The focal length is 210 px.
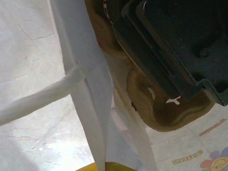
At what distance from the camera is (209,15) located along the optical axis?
89mm

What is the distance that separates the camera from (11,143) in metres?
0.309

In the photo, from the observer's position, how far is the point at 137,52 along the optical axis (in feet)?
0.388

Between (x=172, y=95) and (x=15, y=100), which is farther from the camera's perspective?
(x=15, y=100)

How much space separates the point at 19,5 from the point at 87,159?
0.814 feet

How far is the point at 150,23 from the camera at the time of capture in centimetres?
8.6

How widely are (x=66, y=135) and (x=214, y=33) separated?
274 millimetres

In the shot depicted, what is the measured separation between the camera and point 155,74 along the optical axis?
124 mm

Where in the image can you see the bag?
[91, 72]

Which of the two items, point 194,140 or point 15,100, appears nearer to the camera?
point 15,100

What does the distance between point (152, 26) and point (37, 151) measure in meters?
0.293

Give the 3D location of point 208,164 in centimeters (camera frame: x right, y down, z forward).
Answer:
(16.1, 13.5, 35.9)

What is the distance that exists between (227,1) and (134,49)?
48 millimetres

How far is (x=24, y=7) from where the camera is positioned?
29.4 cm

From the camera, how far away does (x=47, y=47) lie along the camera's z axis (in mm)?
303

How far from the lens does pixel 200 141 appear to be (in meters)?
0.354

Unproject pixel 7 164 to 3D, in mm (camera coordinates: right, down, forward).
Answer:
(-163, 122, 311)

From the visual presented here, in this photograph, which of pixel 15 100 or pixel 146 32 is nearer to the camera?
pixel 146 32
